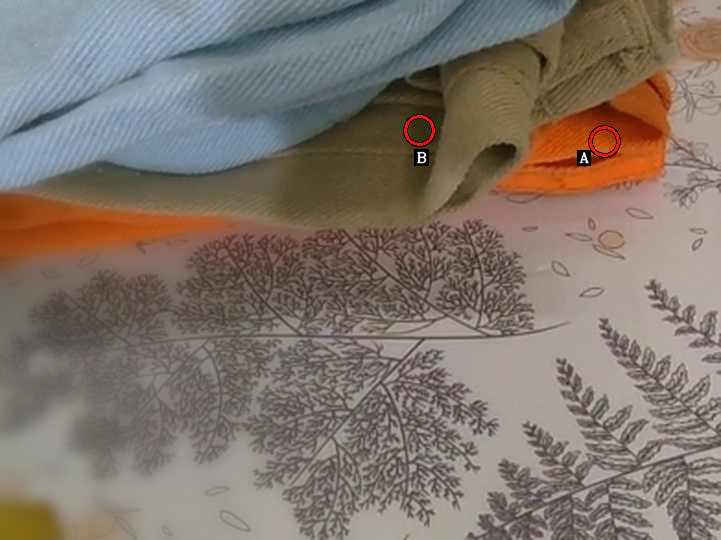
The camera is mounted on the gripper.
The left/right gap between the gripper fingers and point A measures 5.5 centimetres to the right.
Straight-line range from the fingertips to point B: 10.8 centimetres.
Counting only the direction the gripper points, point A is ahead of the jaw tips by 13.3 centimetres.
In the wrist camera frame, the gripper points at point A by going up.
